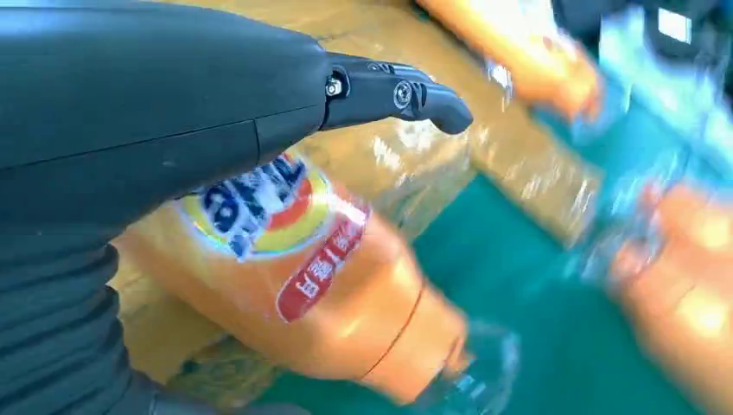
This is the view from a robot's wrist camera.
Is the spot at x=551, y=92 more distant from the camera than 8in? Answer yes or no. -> Yes
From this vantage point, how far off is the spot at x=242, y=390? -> Roughly 6.4in
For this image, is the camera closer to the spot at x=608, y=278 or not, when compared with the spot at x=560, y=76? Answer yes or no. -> Yes
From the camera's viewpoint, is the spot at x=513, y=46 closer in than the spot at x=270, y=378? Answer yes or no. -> No
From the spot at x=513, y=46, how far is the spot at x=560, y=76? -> Roughly 2.0in
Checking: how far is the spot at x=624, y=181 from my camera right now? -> Roughly 15.1in
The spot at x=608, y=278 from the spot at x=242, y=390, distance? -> Roughly 10.7in
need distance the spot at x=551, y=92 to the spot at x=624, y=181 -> Roughly 5.3in
